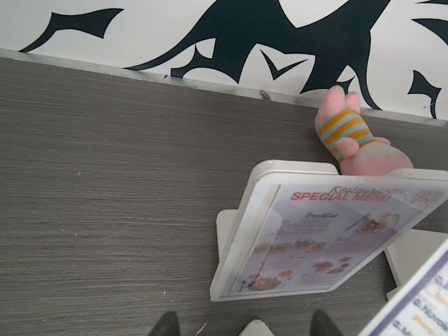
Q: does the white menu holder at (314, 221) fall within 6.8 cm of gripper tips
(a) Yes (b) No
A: (b)
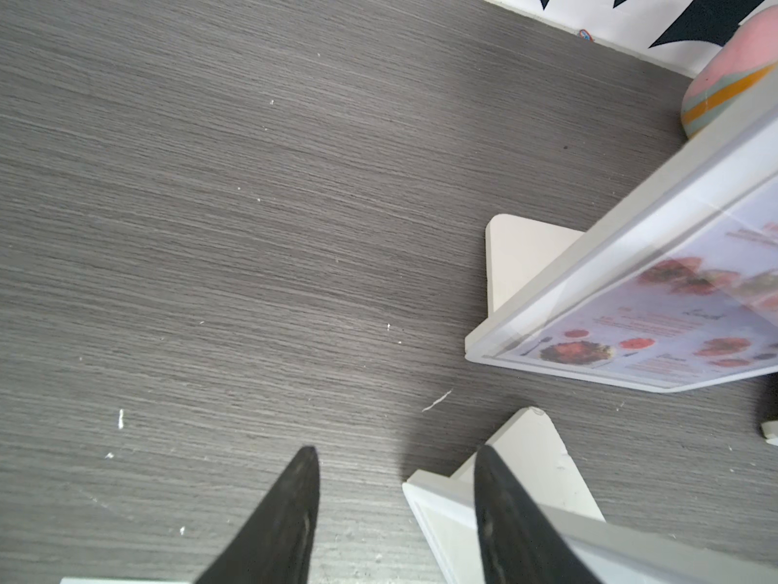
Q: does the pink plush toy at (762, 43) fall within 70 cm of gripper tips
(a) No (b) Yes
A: (b)
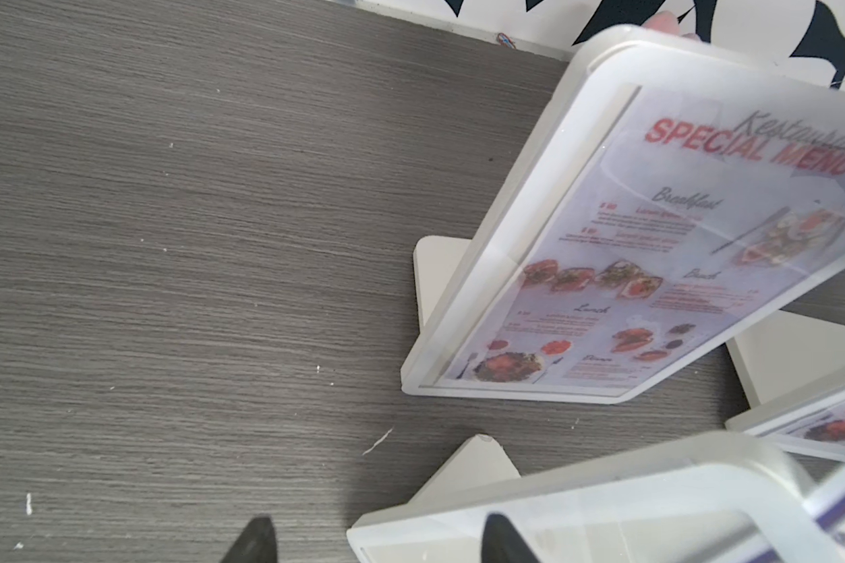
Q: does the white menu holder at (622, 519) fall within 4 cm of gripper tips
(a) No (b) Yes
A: (a)
